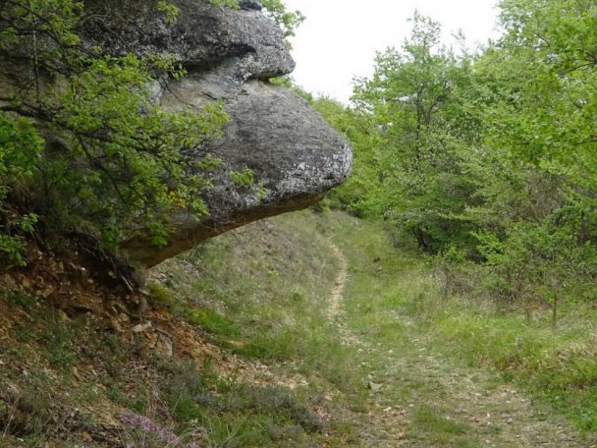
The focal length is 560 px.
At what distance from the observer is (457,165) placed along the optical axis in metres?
23.5

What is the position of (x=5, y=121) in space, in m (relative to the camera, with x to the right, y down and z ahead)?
(-2.49, -0.87, 4.85)

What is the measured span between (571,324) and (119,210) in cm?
938

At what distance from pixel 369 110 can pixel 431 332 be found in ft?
70.1

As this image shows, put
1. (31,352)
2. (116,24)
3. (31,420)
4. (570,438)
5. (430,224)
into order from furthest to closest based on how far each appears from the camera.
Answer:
1. (430,224)
2. (116,24)
3. (570,438)
4. (31,352)
5. (31,420)

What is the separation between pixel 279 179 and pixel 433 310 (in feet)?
27.3

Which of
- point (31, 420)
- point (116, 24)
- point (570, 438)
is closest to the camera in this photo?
point (31, 420)

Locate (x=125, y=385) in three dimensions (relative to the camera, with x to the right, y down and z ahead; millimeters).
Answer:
(-2224, 2075, 7330)

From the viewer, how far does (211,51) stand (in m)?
10.7

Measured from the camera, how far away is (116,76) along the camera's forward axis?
6494 mm

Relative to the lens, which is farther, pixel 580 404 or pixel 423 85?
pixel 423 85

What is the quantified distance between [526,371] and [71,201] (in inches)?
337

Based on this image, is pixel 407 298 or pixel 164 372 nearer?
pixel 164 372

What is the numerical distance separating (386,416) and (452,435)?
1.40 meters

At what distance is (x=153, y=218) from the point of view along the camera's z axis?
8.92 meters

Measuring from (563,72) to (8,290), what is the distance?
7.64 m

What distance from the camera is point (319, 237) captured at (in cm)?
3246

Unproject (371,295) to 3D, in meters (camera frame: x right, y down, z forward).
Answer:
(2.69, 2.61, 20.65)

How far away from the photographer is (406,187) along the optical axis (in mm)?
25525

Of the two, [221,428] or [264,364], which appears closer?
[221,428]

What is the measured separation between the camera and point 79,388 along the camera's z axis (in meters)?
6.49

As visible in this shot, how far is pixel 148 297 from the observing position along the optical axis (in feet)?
33.4

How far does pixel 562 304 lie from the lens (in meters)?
13.5
